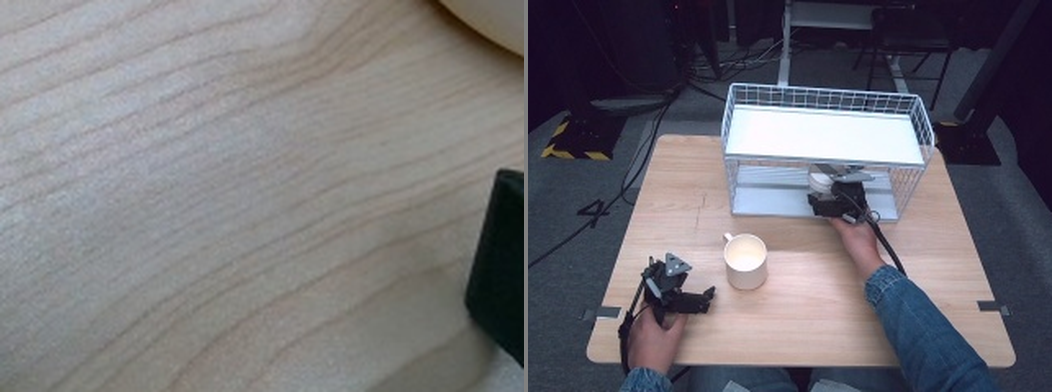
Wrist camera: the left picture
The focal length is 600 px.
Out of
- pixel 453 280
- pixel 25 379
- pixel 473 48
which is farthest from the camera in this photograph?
pixel 473 48

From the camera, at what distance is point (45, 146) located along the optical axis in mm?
101

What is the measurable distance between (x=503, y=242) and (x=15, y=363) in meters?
0.072

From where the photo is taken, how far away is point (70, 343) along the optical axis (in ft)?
0.292

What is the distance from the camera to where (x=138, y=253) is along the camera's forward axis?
0.097 metres

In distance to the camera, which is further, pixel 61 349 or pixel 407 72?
pixel 407 72

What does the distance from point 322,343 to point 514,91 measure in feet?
0.209

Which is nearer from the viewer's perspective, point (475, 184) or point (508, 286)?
point (508, 286)

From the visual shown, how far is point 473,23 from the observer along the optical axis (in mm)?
123

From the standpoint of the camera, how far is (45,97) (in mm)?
104

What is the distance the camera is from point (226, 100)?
0.367 ft

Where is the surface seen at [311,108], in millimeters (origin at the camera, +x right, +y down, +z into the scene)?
(9, -16, 115)

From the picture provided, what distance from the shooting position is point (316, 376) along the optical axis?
3.76 inches

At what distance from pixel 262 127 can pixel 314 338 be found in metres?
0.039

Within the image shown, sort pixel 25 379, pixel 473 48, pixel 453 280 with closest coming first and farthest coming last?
pixel 25 379 < pixel 453 280 < pixel 473 48

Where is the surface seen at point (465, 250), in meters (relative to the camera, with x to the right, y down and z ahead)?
(0.033, 0.009, 0.110)

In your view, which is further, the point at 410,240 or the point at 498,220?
the point at 410,240

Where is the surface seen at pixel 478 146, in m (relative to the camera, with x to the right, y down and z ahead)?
(0.038, -0.009, 0.119)

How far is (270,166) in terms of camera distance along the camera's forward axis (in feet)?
0.356

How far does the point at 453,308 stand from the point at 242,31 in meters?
0.063

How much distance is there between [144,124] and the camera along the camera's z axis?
0.349ft

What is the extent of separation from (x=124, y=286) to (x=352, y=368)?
0.038 metres

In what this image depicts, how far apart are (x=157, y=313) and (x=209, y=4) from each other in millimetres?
63
